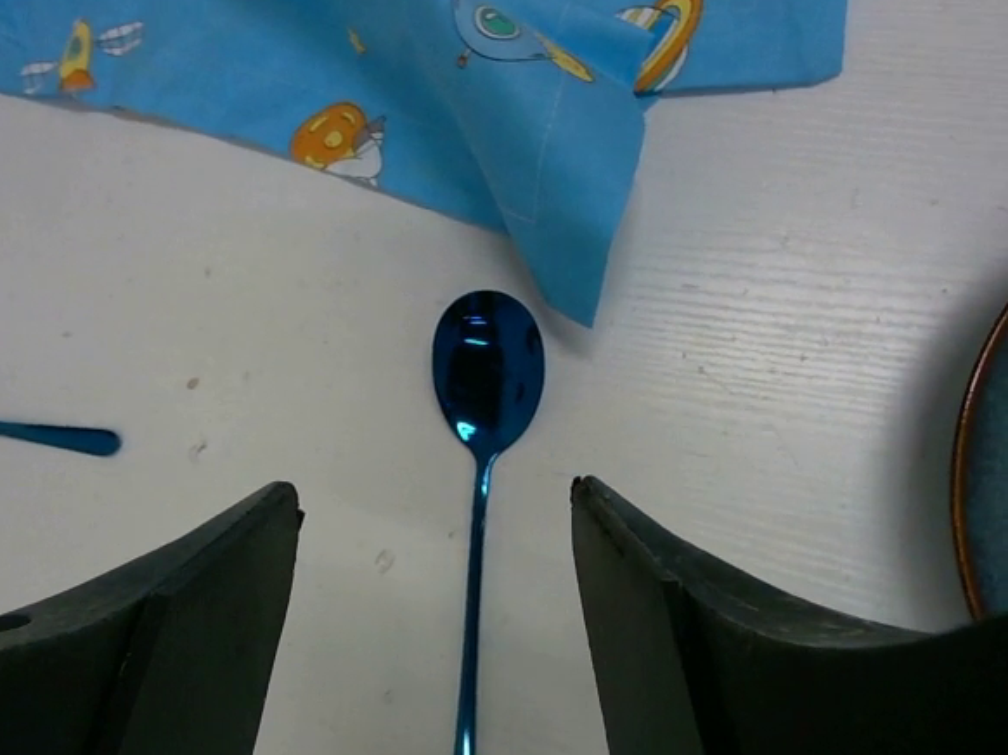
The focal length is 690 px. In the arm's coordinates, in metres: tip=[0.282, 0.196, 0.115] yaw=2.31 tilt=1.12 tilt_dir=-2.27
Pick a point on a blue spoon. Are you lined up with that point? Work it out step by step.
Blue spoon: pixel (485, 361)
Spot straight below the gripper: (516, 521)
Gap right in the image ≈ -0.004 m
Gap up in the image ≈ 0.051 m
Image right, in the arm's axes = (cos(yaw), sin(yaw)) = (cos(2.31), sin(2.31)) = (-0.674, 0.739)
Image up, in the arm's axes = (-sin(yaw), cos(yaw)) = (-0.739, -0.674)
Move = gap right * image right + gap up * image up = -0.004 * (-0.674, 0.739) + 0.051 * (-0.739, -0.674) = (-0.035, -0.037) m
Goal = tip + move = (0.282, 0.196) + (-0.035, -0.037) = (0.247, 0.159) m
Distance to move = sqrt((-0.035)^2 + (-0.037)^2) = 0.051 m
Lined up (within 0.02 m)? 0.051 >= 0.02, so no
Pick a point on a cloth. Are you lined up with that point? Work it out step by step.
Cloth: pixel (485, 108)
Spot straight below the gripper: (516, 521)
Gap right in the image ≈ 0.007 m (measured in the arm's xy plane; from this camera angle, the point appears left of the landing spot)
Gap up in the image ≈ 0.117 m
Image right, in the arm's axes = (cos(yaw), sin(yaw)) = (cos(2.31), sin(2.31)) = (-0.674, 0.739)
Image up, in the arm's axes = (-sin(yaw), cos(yaw)) = (-0.739, -0.674)
Move = gap right * image right + gap up * image up = 0.007 * (-0.674, 0.739) + 0.117 * (-0.739, -0.674) = (-0.091, -0.074) m
Goal = tip + move = (0.282, 0.196) + (-0.091, -0.074) = (0.191, 0.122) m
Distance to move = sqrt((-0.091)^2 + (-0.074)^2) = 0.117 m
Lined up (within 0.02 m)? 0.117 >= 0.02, so no
